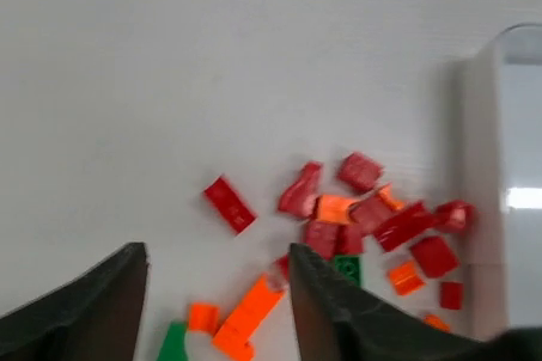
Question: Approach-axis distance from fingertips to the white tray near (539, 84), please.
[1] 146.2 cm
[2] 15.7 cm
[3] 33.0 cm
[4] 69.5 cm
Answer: [2]

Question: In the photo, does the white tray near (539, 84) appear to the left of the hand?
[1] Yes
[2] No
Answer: [2]

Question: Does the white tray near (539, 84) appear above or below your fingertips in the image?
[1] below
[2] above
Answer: [2]

